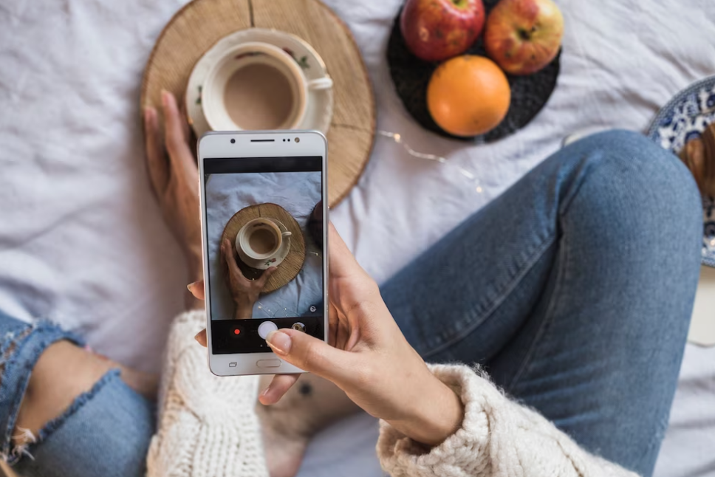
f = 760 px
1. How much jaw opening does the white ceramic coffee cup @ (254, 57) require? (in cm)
7.9 cm
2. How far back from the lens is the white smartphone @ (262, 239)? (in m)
0.513 m
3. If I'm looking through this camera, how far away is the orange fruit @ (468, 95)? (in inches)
26.9 in
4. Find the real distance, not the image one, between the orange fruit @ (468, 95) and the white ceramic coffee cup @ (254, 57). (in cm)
19.4 cm
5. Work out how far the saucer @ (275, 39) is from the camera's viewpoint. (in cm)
67.3 cm
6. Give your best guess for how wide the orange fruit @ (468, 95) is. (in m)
0.076 m
